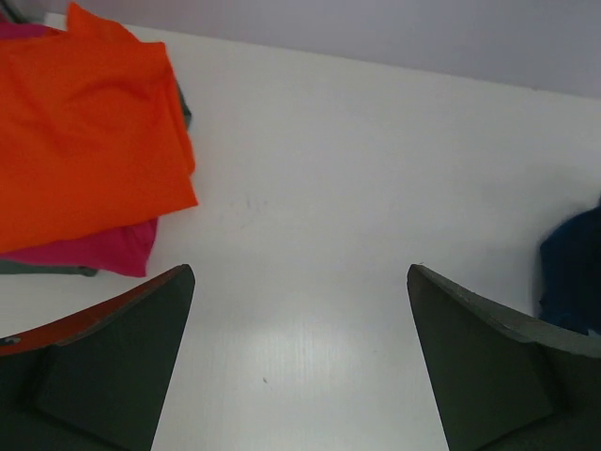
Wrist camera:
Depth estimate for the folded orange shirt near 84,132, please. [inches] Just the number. 13.2
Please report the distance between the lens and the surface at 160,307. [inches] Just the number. 4.6
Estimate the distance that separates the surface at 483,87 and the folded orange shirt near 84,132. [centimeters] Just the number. 53.5
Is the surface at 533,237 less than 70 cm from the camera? Yes.
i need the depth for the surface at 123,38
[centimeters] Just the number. 38.0
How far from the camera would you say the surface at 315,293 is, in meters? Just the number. 0.437
